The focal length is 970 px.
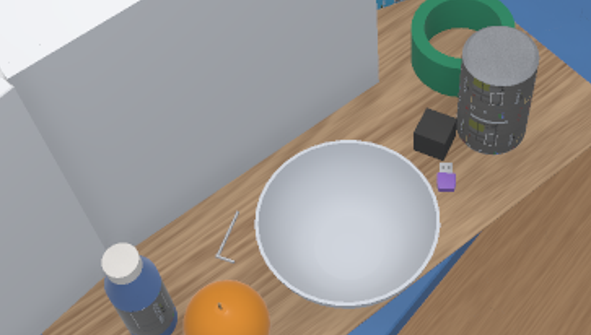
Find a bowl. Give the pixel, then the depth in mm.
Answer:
(347, 223), 902 mm

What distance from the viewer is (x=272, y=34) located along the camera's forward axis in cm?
81.2

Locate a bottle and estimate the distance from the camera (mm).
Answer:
[139,295], 786 mm

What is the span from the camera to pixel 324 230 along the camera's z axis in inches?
35.46

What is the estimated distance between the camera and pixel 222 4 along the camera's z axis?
74.2cm

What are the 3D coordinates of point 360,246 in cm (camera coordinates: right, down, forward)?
(5.9, 7.1, 88.9)

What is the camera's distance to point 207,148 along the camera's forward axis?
87.4 cm

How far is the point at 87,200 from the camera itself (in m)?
0.814

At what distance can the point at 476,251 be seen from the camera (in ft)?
6.260

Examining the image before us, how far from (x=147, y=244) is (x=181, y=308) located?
0.242 ft

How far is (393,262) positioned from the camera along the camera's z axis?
87.6 centimetres

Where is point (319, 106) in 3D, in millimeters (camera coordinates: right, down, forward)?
(24, -60, 945)

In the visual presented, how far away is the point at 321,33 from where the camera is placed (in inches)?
33.73
